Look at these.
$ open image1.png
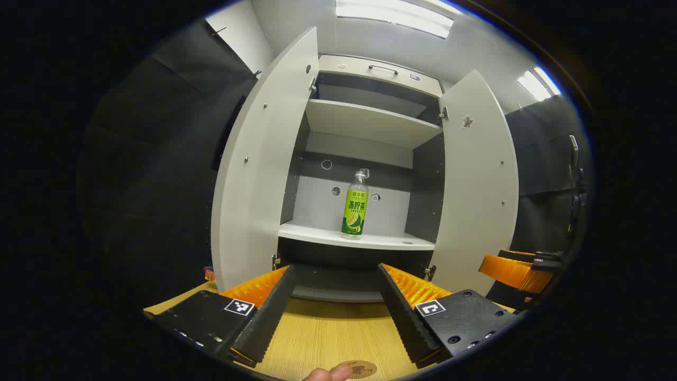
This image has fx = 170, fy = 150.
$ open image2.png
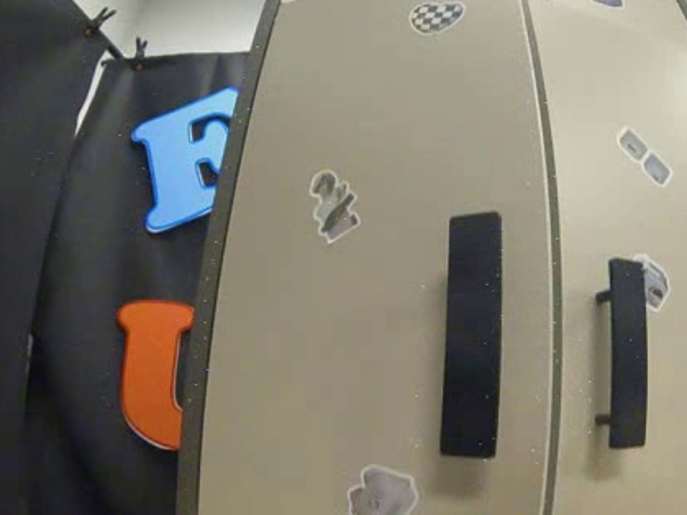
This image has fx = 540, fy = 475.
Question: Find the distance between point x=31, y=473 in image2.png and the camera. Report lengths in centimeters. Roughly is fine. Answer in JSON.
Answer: {"value_cm": 72}

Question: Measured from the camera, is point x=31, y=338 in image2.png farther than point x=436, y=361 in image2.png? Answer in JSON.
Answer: {"value": true}

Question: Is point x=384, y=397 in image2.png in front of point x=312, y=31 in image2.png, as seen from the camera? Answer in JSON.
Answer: {"value": true}

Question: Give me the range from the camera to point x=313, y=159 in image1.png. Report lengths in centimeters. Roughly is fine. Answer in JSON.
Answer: {"value_cm": 66}

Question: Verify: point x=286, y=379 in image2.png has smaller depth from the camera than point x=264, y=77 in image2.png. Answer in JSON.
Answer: {"value": true}

